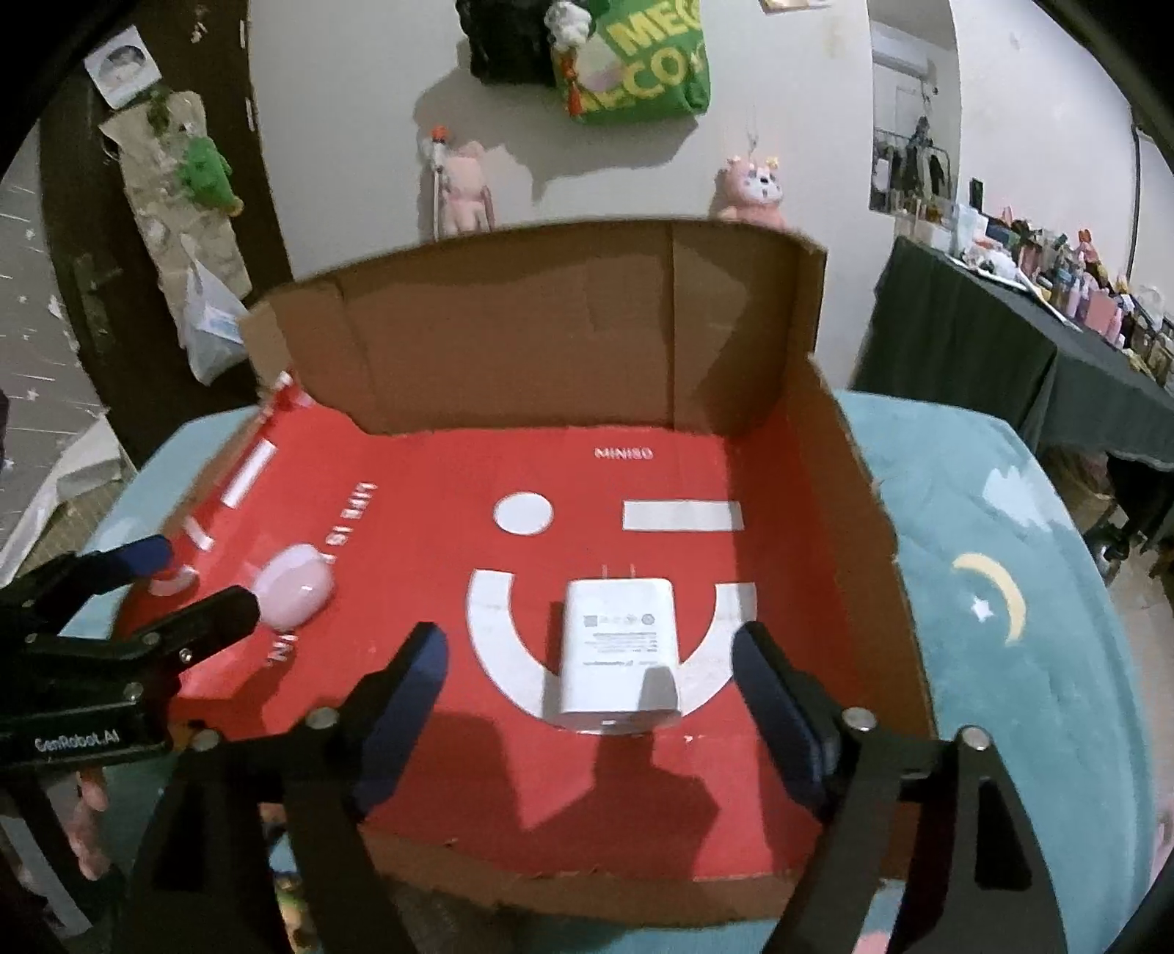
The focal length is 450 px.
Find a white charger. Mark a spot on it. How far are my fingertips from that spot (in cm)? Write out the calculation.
Where the fingertips would meet: at (592, 633), depth ≈ 12.9 cm
White charger: at (621, 654), depth ≈ 16.3 cm
Ahead = object depth - fingertip depth = 16.3 - 12.9 = 3.4 cm
Right of the fingertips ≈ 1.1 cm
Down from the fingertips ≈ 1.8 cm
Total distance = sqrt(ahead^2 + right^2 + down^2) = sqrt(3.4^2 + 1.1^2 + 1.8^2) = 4.0 cm
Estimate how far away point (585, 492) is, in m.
0.263
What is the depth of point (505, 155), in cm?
87.7
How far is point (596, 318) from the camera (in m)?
0.246
